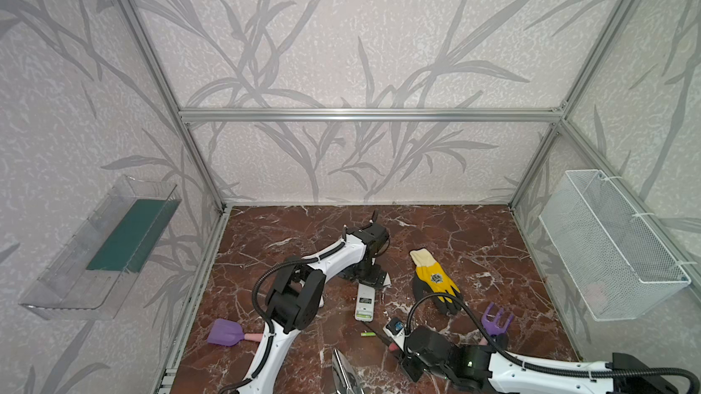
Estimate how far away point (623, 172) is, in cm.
78.9
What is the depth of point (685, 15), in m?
0.642
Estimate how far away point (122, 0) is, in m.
0.732
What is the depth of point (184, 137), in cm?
100.8
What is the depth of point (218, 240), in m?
1.153
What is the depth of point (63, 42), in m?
0.611
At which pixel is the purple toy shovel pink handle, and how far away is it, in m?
(221, 326), 0.916 m
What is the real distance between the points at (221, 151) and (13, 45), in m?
0.586
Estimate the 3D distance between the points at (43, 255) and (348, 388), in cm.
71.2
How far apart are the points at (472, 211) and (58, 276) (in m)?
1.238
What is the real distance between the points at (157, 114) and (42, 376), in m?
0.694
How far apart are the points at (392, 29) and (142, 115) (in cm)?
71.3
